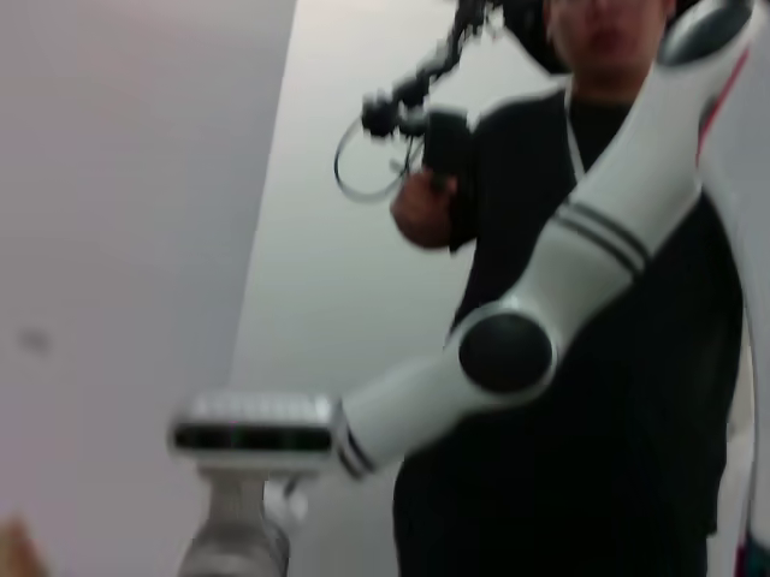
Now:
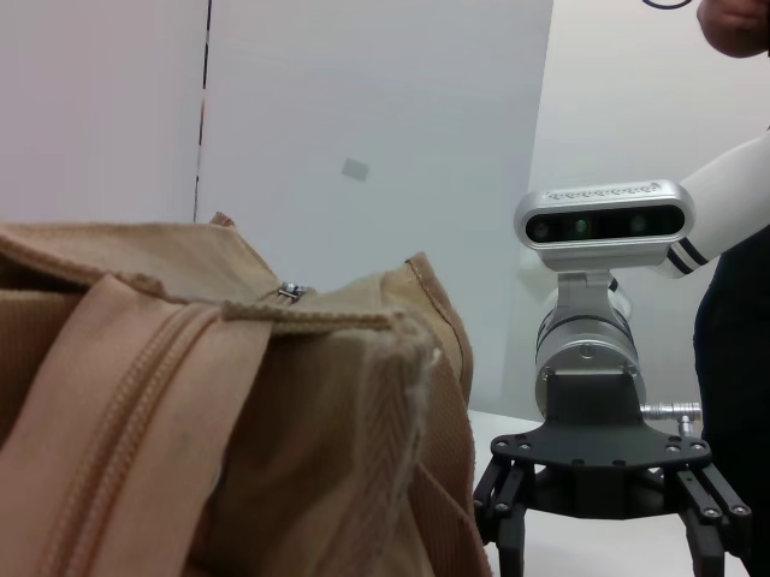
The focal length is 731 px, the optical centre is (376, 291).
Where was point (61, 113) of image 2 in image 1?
out of view
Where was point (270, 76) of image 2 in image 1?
out of view
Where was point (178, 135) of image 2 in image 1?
out of view
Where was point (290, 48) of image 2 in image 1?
out of view
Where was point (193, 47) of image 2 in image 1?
out of view
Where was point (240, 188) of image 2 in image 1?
out of view
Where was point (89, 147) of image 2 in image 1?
out of view
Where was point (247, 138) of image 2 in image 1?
out of view
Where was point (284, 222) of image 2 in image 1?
out of view
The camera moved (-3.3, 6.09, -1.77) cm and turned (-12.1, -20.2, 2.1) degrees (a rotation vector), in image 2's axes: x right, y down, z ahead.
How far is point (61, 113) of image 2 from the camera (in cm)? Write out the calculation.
Same point in image 1: out of view, so can't triangulate
Estimated depth ~ 62.9 cm
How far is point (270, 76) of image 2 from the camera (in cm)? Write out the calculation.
Same point in image 1: out of view, so can't triangulate
Estimated depth ~ 87.9 cm
